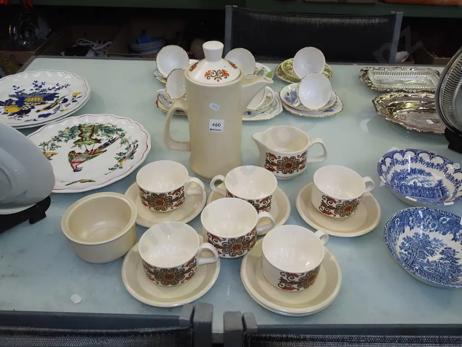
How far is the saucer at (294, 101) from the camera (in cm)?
104.9
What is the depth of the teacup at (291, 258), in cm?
62.1
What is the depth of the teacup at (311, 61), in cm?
114.3
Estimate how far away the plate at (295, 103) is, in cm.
104.9
